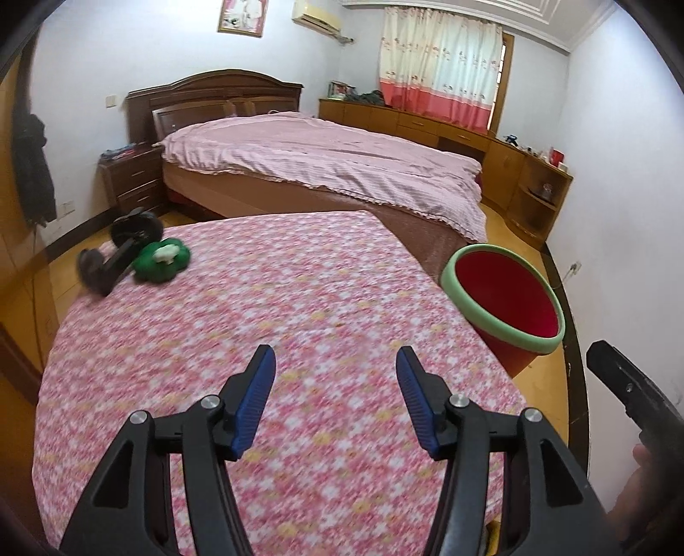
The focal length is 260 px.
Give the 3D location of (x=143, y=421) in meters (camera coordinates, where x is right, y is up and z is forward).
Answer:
(-0.061, -0.044, 0.057)

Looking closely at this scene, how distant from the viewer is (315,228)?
0.467m

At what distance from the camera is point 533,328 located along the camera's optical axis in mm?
408

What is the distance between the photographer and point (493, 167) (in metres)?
2.363

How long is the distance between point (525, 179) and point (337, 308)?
274.1cm

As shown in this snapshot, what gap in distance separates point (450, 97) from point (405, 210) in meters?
2.905

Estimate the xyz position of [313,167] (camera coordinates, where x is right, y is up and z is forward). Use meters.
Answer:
(-0.108, 0.488, 1.041)

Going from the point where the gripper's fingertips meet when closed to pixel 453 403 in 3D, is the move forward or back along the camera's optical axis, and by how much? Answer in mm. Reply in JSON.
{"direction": "back", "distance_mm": 58}

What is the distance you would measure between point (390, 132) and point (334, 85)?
120.6 cm

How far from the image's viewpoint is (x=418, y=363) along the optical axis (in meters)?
0.101

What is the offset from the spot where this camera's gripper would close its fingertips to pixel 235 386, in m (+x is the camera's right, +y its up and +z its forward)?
(-0.036, -0.002, -0.048)

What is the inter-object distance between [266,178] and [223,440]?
1139mm

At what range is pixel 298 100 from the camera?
2.602m

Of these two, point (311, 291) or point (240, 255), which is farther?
point (240, 255)

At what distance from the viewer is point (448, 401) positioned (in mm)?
75

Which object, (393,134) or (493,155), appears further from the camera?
(393,134)

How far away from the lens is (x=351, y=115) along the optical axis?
9.663ft

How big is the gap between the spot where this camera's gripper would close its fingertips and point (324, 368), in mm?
129

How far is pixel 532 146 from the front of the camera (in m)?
2.234

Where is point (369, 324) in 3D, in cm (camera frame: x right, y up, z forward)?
(3.6, -4.8, 30.2)

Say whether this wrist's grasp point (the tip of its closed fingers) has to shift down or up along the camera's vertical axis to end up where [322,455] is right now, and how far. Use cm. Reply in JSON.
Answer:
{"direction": "down", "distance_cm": 10.6}

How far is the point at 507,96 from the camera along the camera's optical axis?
82.64 inches

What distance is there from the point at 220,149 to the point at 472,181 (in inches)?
56.11

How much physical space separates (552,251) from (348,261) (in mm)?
2198

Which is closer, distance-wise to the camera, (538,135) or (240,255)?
(240,255)

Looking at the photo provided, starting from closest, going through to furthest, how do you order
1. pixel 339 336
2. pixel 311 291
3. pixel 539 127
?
1. pixel 339 336
2. pixel 311 291
3. pixel 539 127

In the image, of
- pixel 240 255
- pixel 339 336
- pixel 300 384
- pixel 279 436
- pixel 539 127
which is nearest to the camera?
pixel 279 436
